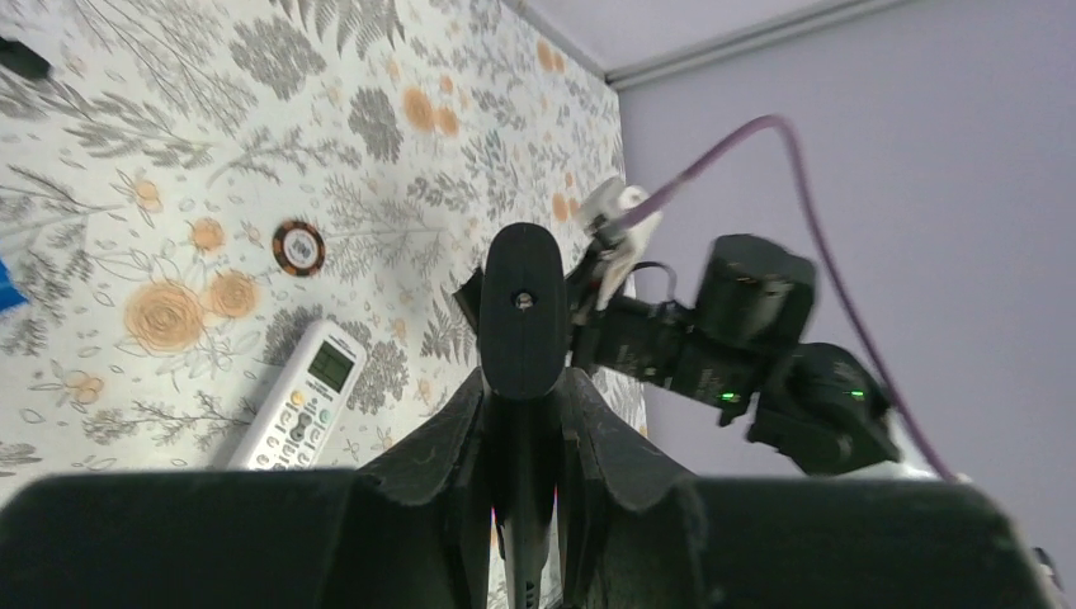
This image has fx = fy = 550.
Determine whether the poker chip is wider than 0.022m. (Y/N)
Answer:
Y
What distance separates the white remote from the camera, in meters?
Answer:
The camera is separated from the white remote by 0.334m.
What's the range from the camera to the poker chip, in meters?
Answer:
The camera sees the poker chip at a depth of 0.378m.
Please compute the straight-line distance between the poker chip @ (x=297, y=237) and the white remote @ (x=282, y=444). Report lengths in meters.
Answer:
The distance separating the poker chip @ (x=297, y=237) and the white remote @ (x=282, y=444) is roughly 0.140m.
